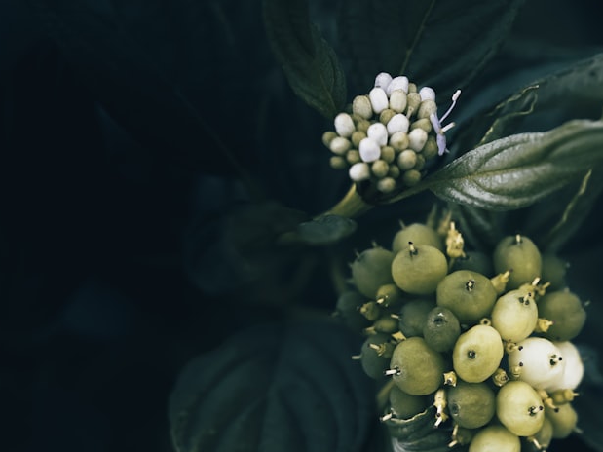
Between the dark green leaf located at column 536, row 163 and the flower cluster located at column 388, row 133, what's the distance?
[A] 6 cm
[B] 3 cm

B

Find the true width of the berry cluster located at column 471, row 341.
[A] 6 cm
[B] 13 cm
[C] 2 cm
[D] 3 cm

D

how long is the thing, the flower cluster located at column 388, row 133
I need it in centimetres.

2 cm

